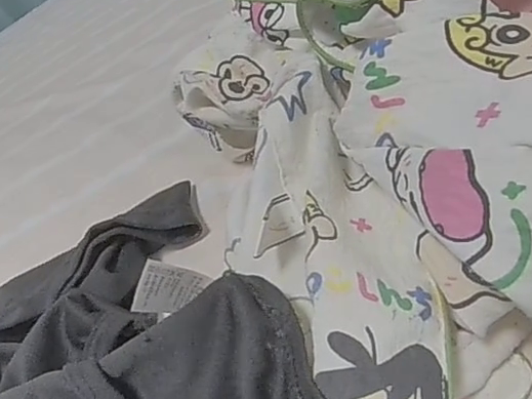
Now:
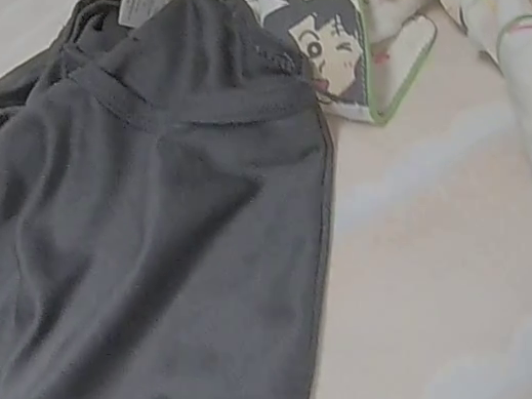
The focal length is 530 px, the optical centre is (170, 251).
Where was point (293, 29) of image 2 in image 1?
out of view
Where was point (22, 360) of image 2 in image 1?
out of view
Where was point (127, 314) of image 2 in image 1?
out of view
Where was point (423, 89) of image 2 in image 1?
out of view
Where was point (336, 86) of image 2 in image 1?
out of view
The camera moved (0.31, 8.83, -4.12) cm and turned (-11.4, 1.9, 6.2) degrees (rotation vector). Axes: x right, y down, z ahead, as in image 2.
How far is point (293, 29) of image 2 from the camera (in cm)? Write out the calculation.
Same point in image 1: out of view, so can't triangulate
Estimated depth ~ 18.4 cm
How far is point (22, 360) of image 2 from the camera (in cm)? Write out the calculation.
Same point in image 1: out of view, so can't triangulate
Estimated depth ~ 22.4 cm
